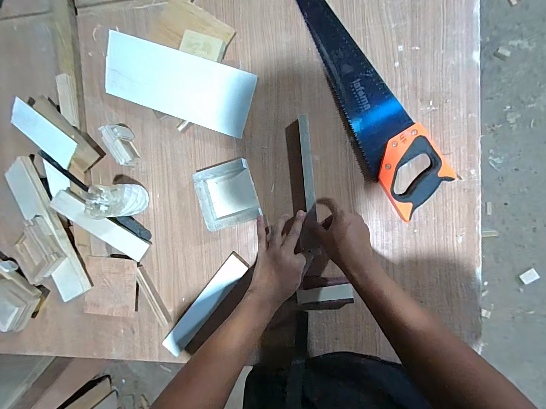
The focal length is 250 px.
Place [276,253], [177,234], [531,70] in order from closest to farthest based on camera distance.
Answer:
[276,253] < [177,234] < [531,70]

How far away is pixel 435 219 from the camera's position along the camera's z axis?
1.565 ft

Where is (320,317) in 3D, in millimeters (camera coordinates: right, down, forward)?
(98, 232, 521)

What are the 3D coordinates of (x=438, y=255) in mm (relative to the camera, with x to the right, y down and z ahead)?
(312, 96, 478)

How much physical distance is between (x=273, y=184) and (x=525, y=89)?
52.69 inches

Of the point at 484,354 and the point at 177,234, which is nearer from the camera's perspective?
the point at 177,234

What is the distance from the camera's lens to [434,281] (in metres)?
0.481

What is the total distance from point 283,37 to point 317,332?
60.1cm

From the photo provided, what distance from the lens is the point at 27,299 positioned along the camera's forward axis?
1.823 feet

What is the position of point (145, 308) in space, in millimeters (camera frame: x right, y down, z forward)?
(-292, 238, 574)

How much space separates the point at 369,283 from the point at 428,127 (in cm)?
31.6

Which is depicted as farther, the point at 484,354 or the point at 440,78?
the point at 484,354

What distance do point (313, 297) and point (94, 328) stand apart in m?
0.516

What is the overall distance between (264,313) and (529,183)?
1401 mm

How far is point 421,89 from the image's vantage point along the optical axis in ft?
1.527

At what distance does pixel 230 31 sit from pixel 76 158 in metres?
0.420

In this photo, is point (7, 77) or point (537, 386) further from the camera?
point (537, 386)

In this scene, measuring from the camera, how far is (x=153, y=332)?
57.6 cm

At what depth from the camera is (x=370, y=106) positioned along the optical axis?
0.468 meters

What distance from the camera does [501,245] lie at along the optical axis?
115.6 centimetres

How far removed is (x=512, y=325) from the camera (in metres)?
1.168

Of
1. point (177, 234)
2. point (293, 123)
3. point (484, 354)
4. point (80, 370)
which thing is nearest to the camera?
point (293, 123)

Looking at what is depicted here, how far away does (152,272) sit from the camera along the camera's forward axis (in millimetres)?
561
